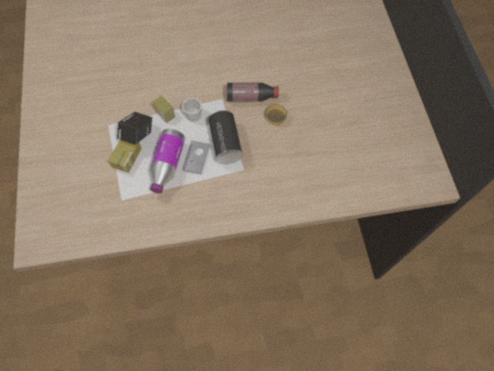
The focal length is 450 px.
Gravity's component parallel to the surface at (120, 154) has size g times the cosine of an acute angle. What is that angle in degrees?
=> 90
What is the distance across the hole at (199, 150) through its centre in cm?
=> 2.4
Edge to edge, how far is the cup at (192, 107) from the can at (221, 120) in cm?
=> 3.0
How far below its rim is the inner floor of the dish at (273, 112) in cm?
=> 1.6
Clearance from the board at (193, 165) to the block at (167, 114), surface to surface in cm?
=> 8.6
